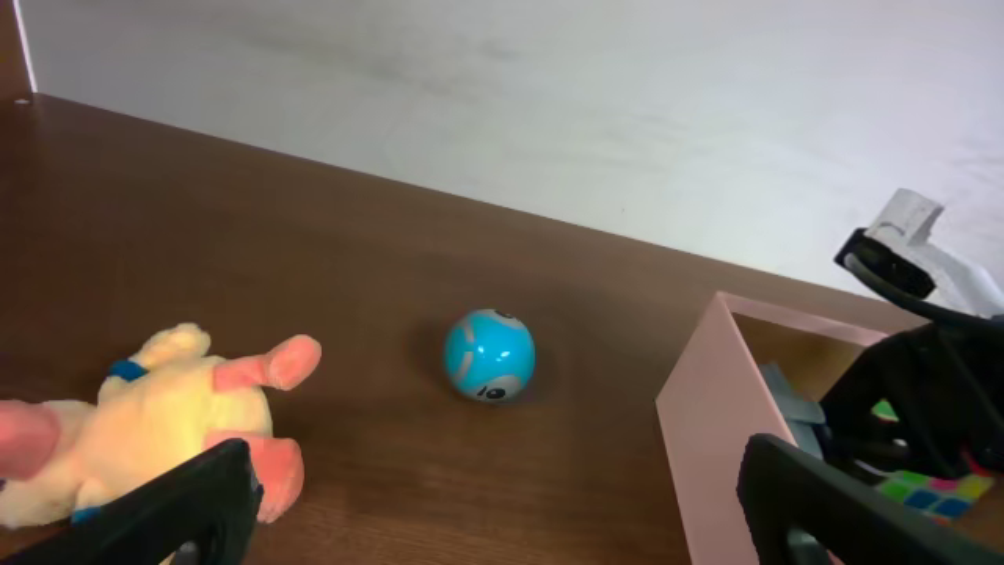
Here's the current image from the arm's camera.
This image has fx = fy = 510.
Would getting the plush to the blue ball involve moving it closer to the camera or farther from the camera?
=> farther
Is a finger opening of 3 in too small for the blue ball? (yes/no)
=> no
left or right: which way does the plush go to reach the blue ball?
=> right
